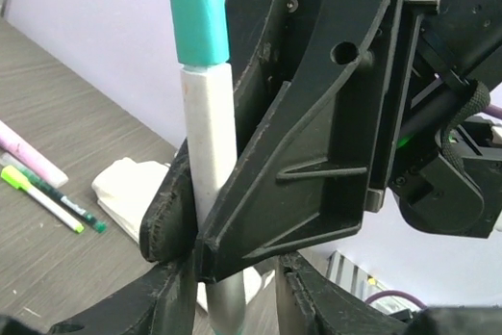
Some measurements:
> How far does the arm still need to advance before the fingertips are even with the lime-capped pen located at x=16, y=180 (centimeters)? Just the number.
22.3
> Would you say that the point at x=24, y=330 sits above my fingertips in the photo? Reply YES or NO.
NO.
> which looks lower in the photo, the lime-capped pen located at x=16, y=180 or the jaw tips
The jaw tips.
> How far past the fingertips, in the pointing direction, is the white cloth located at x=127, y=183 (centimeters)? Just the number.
25.6
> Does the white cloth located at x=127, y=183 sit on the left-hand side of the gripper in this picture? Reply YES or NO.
YES.
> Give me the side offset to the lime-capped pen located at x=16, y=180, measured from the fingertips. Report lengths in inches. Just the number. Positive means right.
-9.5
